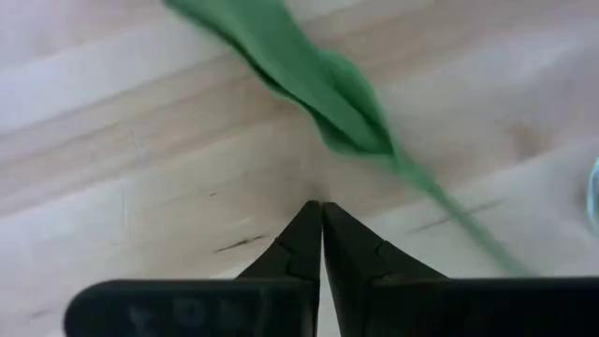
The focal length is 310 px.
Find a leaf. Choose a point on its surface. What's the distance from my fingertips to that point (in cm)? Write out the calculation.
Where the fingertips would meet: pixel (326, 217), depth: about 10.9 cm
Leaf: pixel (309, 84), depth: about 9.5 cm
Ahead = object depth - fingertip depth = 9.5 - 10.9 = -1.4 cm
Right of the fingertips: about -0.7 cm
Down from the fingertips: about -4.4 cm
Distance = sqrt(ahead^2 + right^2 + down^2) = sqrt((-1.4)^2 + (-0.7)^2 + (-4.4)^2) = 4.7 cm
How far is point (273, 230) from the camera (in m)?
0.10
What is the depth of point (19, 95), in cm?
9.3
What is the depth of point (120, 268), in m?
0.10
